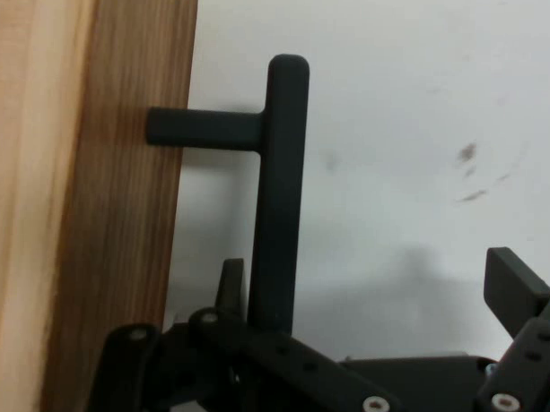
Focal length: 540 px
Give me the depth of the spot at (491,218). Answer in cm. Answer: Approximately 23.5 cm.
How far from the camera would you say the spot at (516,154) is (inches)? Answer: 9.4 in.
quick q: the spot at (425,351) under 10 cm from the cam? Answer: No.
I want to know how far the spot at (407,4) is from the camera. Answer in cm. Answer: Maybe 24.6 cm.
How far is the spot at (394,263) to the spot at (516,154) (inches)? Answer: I get 2.8 in.
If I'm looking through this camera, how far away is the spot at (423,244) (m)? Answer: About 0.235 m from the camera.
